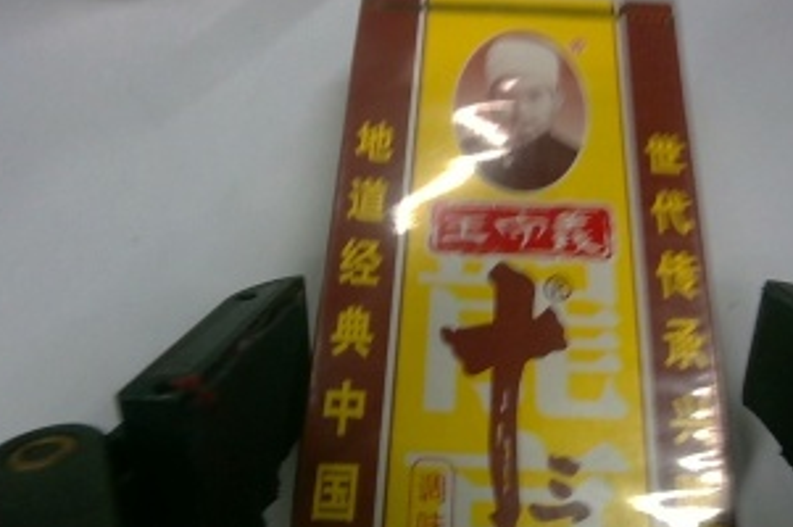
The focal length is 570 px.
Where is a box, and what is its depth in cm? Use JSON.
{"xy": [512, 483], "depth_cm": 7.5}
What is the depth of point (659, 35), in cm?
10.3
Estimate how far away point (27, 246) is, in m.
0.111
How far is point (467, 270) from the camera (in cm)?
8.5
